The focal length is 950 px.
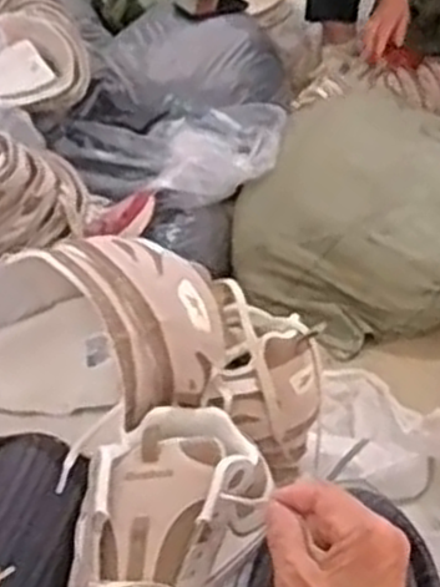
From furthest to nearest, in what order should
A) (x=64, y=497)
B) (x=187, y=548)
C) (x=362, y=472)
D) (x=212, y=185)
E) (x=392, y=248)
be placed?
1. (x=212, y=185)
2. (x=392, y=248)
3. (x=362, y=472)
4. (x=64, y=497)
5. (x=187, y=548)

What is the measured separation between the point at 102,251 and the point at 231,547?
0.770 feet

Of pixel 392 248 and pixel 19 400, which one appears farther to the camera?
pixel 392 248

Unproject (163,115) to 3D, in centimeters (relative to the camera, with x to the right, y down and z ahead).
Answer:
(-9.7, -30.8, 173.8)

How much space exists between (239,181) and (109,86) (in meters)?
0.328

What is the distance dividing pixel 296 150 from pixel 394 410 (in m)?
0.530

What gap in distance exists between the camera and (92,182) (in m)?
1.634

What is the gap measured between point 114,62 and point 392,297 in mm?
720

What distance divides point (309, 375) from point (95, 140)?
106.7 centimetres

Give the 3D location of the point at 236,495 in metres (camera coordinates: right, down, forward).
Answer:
(0.010, 0.122, 0.568)

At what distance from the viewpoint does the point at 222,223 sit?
1629 mm

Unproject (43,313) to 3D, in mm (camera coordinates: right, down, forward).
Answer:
(-135, 16, 740)

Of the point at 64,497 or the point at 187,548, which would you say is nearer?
the point at 187,548

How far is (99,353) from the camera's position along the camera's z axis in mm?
724

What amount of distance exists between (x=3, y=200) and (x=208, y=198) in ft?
1.795

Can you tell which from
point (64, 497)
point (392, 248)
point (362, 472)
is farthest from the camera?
point (392, 248)

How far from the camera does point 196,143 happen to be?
1657mm

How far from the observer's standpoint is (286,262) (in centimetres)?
154.8

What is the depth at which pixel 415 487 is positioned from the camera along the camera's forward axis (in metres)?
1.165

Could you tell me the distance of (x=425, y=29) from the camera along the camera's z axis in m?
2.074

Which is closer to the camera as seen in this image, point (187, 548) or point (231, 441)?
point (187, 548)

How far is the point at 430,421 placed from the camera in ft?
4.120

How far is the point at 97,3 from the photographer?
2.156 meters
